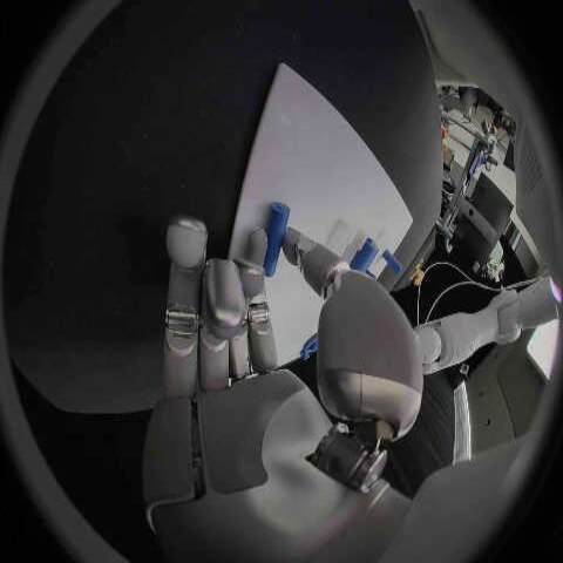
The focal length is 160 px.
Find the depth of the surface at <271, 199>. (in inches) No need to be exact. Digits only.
5
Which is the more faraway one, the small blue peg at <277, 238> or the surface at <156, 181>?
small blue peg at <277, 238>
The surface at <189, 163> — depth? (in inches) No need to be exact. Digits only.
3
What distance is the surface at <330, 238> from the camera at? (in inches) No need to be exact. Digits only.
7
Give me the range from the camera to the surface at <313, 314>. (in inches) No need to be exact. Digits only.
11
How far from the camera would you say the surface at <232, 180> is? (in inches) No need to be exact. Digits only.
4
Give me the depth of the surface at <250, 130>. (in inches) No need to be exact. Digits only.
3
